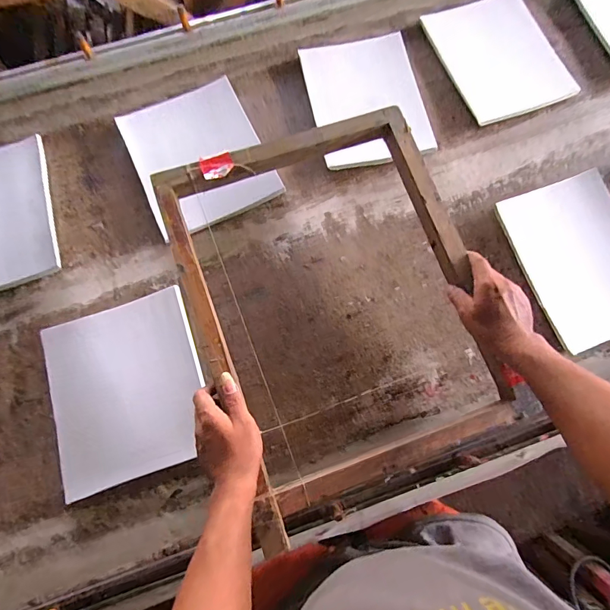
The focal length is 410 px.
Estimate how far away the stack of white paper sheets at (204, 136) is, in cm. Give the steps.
Opposite edges: (175, 97), (226, 219)
Real span ≈ 24.0 cm
Apparent span = sqrt((226 - 175)^2 + (219 - 97)^2) = 132 px
Depth = focal length * real span / apparent span = 410 * 24.0 / 132 = 74.5 cm
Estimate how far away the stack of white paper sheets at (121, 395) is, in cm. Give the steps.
Opposite edges: (99, 312), (143, 476)
Real span ≈ 26.0 cm
Apparent span = sqrt((143 - 99)^2 + (476 - 312)^2) = 170 px
Depth = focal length * real span / apparent span = 410 * 26.0 / 170 = 62.7 cm
